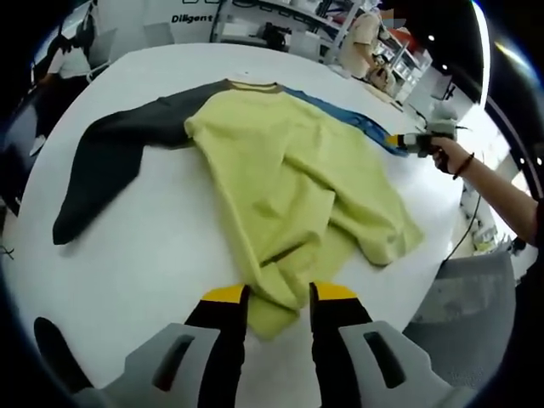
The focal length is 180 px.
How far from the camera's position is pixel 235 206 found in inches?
6.06

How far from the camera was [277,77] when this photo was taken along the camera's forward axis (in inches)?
15.90

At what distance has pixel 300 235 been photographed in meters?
0.153

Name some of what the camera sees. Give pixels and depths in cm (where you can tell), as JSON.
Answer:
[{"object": "dark grey sleeve", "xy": [111, 161]}, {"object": "blue sleeve", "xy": [356, 122], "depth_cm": 37.7}, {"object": "bunched yellow hem", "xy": [270, 313], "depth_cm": 11.9}, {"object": "blue cuff", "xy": [394, 148]}, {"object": "white table", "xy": [153, 254], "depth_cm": 11.4}]

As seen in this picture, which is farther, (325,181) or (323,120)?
(323,120)

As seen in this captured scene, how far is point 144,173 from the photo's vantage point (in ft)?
0.480

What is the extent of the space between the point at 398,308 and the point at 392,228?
100mm

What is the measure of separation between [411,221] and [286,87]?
38.5 cm

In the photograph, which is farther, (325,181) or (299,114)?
(299,114)

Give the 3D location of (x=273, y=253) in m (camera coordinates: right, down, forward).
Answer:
(-0.002, 0.040, 0.143)

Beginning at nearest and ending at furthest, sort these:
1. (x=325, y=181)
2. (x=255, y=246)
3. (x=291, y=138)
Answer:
(x=255, y=246) → (x=325, y=181) → (x=291, y=138)

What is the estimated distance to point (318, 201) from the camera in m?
0.181

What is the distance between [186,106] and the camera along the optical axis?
0.708 ft

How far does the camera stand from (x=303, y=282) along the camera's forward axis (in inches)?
5.47

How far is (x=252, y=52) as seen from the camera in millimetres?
579

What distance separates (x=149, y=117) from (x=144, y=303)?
22.2 centimetres

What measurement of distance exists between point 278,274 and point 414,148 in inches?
14.72

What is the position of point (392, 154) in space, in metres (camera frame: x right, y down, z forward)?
(0.286, -0.123, 0.366)
